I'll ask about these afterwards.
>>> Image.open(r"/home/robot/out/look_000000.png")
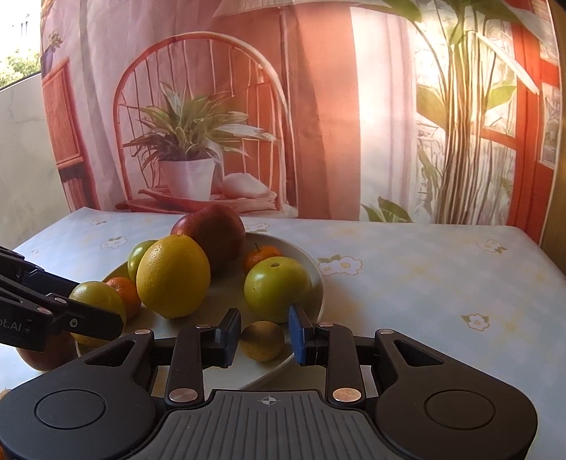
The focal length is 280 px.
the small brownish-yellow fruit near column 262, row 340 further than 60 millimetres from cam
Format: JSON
{"value": true}
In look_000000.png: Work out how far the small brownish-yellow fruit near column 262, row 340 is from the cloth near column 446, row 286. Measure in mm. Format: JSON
{"value_mm": 178}
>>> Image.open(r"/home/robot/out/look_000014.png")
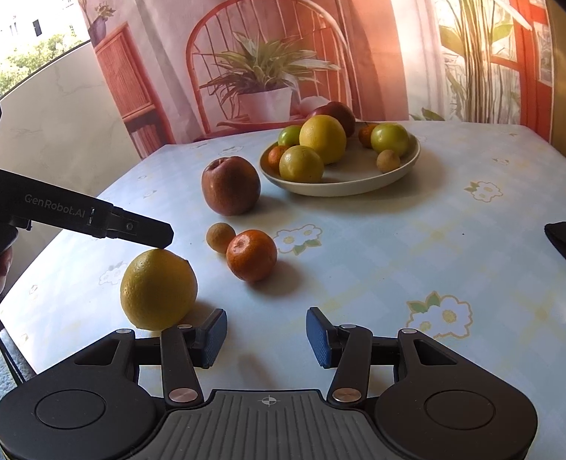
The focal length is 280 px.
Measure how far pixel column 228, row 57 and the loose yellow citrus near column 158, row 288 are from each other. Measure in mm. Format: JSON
{"value_mm": 603}
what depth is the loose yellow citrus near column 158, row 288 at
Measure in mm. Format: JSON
{"value_mm": 166}
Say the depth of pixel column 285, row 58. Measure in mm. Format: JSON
{"value_mm": 530}
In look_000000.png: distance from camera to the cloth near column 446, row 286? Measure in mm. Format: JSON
{"value_mm": 214}
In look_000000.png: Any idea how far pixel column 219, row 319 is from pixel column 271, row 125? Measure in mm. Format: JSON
{"value_mm": 337}
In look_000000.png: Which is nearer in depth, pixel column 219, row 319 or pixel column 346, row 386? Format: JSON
{"value": "pixel column 346, row 386"}
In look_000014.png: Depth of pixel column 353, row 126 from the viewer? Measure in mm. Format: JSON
{"value_mm": 354}
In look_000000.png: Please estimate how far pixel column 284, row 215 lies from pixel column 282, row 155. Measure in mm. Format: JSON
{"value_mm": 110}
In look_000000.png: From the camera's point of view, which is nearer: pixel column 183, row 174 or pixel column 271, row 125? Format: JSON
{"value": "pixel column 271, row 125"}
